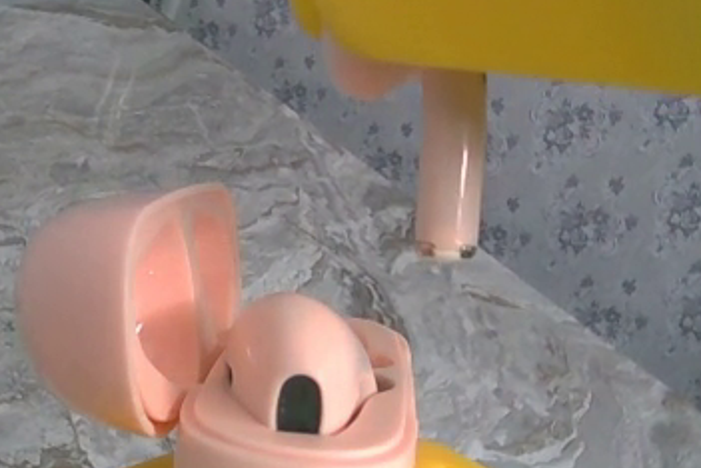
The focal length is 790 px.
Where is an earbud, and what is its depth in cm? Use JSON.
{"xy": [296, 365], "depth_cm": 6.1}
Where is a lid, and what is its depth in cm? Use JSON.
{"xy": [128, 291], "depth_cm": 5.9}
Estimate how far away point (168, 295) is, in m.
0.068
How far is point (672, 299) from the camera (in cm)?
61.9
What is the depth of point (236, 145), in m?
0.598
